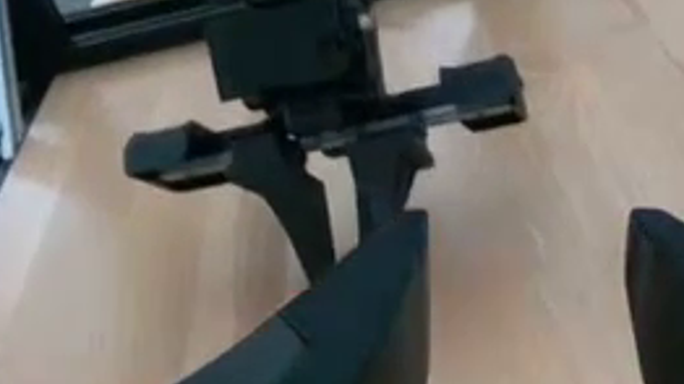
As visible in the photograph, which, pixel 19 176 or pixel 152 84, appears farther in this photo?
pixel 152 84

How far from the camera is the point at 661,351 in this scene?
0.300ft

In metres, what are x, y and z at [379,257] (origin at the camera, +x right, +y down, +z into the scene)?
(0.004, 0.007, 0.092)

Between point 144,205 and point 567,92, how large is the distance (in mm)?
249

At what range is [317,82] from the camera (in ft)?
1.081

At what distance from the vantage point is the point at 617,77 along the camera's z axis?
476 millimetres

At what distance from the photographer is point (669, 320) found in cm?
8.9

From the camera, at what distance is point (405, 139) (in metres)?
0.358

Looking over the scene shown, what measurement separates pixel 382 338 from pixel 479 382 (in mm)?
277

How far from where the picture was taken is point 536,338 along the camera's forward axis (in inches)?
13.67

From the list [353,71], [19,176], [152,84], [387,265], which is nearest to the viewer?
[387,265]

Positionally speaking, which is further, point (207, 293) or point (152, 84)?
point (152, 84)

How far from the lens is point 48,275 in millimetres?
466

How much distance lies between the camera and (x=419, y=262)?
91 mm

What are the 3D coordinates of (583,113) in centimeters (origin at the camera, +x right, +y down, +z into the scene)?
(13.4, -4.3, 45.7)

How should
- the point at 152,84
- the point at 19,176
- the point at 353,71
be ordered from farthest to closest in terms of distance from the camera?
the point at 152,84
the point at 19,176
the point at 353,71

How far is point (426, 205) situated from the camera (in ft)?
1.418

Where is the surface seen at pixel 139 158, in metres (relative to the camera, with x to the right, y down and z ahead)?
(-0.088, -0.016, 0.389)

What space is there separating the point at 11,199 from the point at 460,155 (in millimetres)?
274

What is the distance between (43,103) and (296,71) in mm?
366

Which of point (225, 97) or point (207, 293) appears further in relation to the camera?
point (207, 293)

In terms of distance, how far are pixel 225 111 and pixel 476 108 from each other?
247 millimetres

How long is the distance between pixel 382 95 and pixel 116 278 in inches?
6.90
